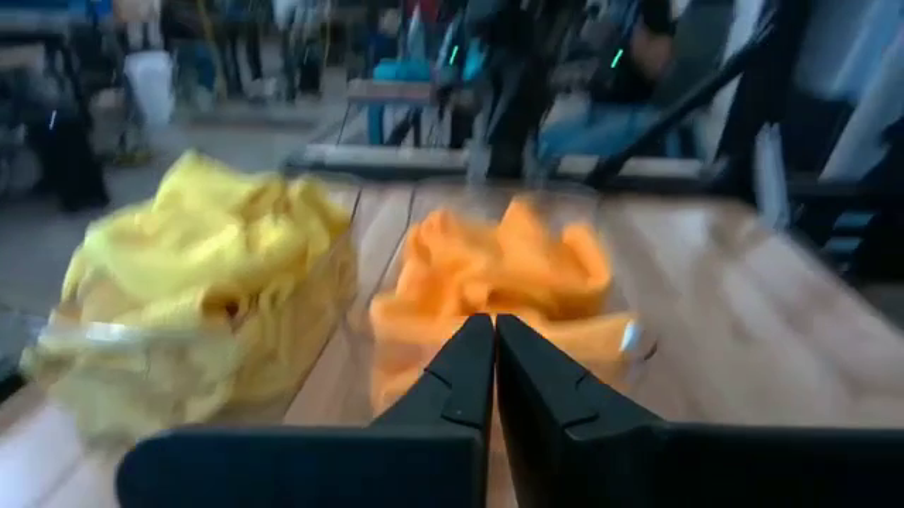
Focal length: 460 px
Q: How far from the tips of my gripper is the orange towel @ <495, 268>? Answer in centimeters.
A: Roughly 22.3 cm.
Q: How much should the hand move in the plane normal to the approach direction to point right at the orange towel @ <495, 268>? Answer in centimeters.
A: Right by 1.8 cm / down by 6.5 cm.
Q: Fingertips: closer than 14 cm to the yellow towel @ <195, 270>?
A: nope
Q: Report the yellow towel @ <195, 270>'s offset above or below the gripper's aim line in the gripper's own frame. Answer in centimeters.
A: Down by 4.3 cm.
